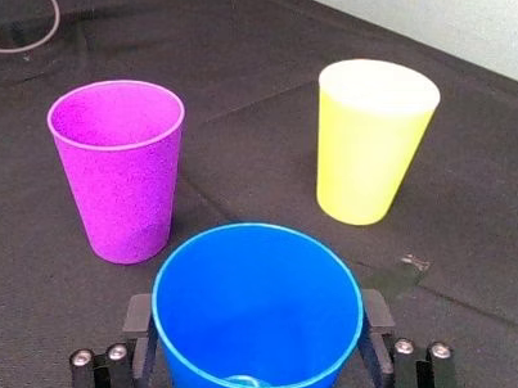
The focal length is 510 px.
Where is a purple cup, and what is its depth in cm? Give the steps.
Pixel: (117, 129)
Edge pixels: (103, 81), (162, 247)
Apparent span = sqrt((162 - 103)^2 + (247 - 81)^2) = 176 px
Real span: about 9.3 cm
Depth = focal length * real span / apparent span = 510 * 9.3 / 176 = 26.9 cm
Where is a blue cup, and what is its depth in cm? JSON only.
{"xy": [257, 306], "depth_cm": 19.7}
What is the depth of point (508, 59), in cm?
72.2
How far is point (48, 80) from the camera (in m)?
0.437
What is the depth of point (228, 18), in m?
0.575
